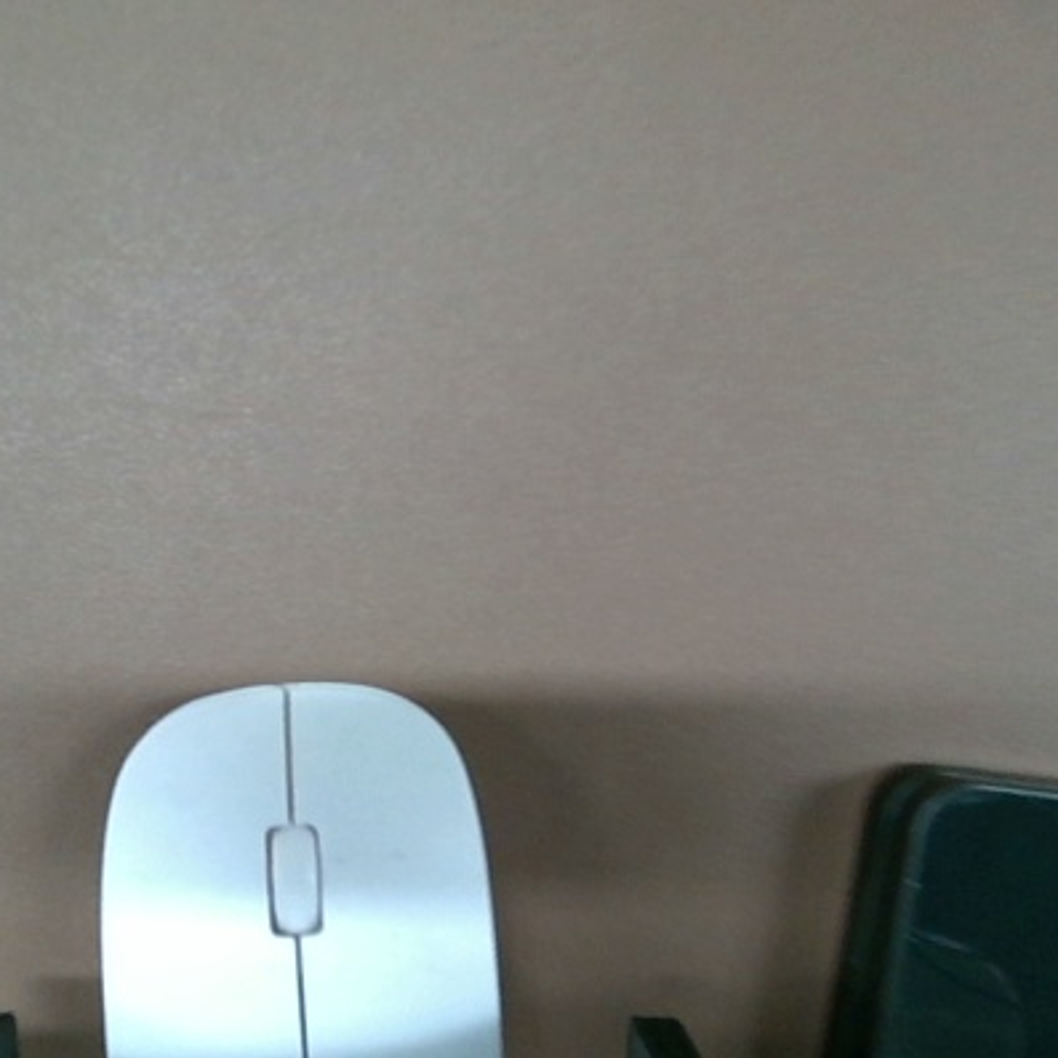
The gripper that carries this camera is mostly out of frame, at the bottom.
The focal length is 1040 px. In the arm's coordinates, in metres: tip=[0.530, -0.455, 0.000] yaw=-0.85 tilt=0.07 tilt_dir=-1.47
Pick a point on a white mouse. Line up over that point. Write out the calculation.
White mouse: at (297, 990)
Where the gripper would land: (324, 1041)
Error right in the picture ≈ -0.004 m
Error up in the picture ≈ 0.015 m
Picture right, in the arm's axes = (cos(yaw), sin(yaw)) = (cos(-0.85), sin(-0.85)) = (0.660, -0.751)
Picture up, in the arm's axes = (-sin(yaw), cos(yaw)) = (0.751, 0.660)
Move = error right × picture right + error up × picture up = -0.004 × (0.660, -0.751) + 0.015 × (0.751, 0.660) = (0.009, 0.013) m
Goal = tip + move = (0.530, -0.455) + (0.009, 0.013) = (0.539, -0.442) m
Distance to move = √(0.009² + 0.013²) = 0.016 m
Lined up before moving (within 0.02 m)? 0.016 < 0.02, so yes
